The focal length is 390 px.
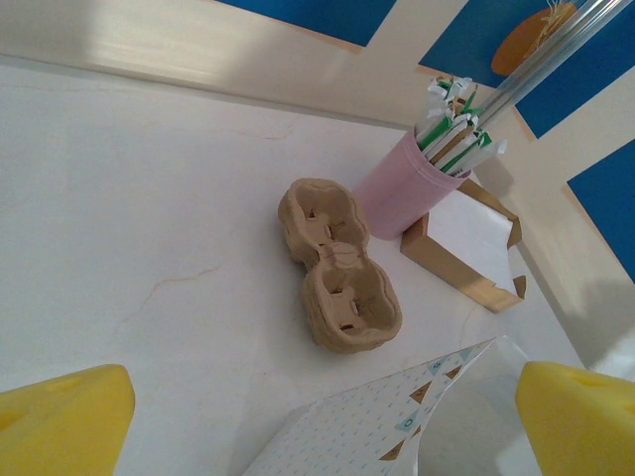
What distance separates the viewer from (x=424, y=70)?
730 millimetres

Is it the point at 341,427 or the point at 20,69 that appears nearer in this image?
the point at 341,427

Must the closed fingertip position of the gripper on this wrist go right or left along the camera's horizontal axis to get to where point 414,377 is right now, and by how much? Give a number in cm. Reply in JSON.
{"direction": "right", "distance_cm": 5.9}

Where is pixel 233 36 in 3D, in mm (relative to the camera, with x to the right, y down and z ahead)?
(-120, -286, 551)

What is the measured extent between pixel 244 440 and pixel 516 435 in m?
0.243

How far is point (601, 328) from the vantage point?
2.388 ft

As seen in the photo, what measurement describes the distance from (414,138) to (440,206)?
0.683 ft

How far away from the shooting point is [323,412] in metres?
0.321

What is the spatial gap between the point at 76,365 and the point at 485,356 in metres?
0.331

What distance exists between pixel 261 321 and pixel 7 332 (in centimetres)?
23.1

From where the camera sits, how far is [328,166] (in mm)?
642

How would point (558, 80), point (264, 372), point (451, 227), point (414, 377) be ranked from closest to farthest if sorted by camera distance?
point (414, 377) → point (264, 372) → point (451, 227) → point (558, 80)

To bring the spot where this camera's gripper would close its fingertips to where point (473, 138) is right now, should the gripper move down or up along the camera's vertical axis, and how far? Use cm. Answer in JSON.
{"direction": "up", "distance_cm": 14.7}

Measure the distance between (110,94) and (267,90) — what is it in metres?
0.248

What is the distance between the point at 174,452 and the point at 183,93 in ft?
1.526

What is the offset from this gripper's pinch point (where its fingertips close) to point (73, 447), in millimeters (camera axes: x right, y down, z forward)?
(-48, 5, -20)

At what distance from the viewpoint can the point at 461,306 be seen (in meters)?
0.623

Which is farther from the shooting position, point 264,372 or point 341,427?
point 264,372

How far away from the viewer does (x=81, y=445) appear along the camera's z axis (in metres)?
0.076

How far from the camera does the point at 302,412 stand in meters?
0.375

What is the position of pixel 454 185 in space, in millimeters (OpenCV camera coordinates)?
(183, -69, 520)

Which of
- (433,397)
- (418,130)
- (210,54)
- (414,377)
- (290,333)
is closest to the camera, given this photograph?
(433,397)

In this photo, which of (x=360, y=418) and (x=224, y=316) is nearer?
(x=360, y=418)

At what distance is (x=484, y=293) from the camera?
0.622m

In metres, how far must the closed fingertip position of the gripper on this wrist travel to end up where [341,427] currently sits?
0.193

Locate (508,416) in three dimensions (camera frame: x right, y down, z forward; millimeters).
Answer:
(119, 111, 241)

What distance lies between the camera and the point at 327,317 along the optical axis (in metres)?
0.399
